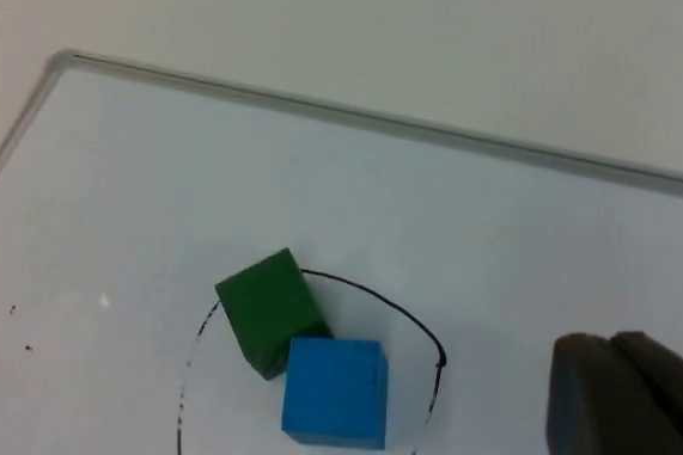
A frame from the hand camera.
1. the green cube at (268, 300), width
In mm, please.
48
2. Could you estimate how far the blue cube at (334, 406) is from the camera? In mm, please.
383
